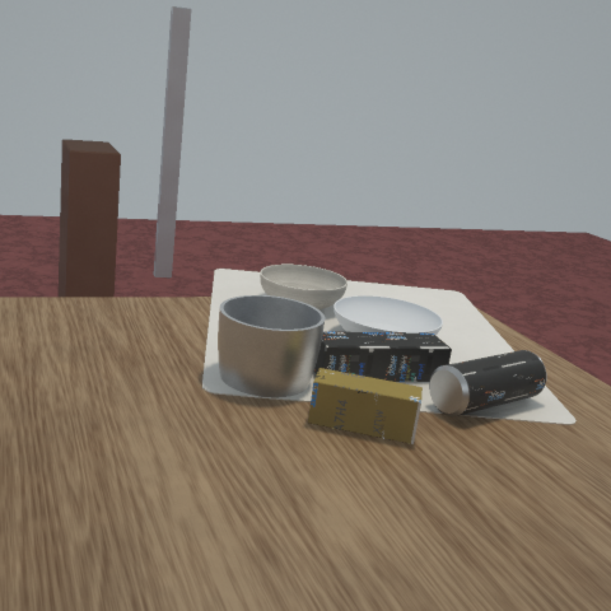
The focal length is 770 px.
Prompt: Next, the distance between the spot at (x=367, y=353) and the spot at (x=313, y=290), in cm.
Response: 19

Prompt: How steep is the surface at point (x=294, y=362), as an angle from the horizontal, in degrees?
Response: 86

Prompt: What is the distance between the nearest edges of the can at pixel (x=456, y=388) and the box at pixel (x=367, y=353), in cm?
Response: 3

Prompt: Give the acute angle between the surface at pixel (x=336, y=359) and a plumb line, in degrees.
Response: 0

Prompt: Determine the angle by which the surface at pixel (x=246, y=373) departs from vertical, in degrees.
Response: 8

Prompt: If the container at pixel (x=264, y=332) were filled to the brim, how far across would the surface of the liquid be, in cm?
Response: 10

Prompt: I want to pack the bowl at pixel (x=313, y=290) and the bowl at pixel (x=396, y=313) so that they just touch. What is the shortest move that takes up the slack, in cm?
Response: 2

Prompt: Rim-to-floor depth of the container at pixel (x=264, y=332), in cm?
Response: 7

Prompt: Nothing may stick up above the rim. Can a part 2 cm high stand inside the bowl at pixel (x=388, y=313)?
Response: yep

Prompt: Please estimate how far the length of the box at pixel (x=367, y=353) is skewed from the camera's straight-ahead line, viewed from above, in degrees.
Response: 71

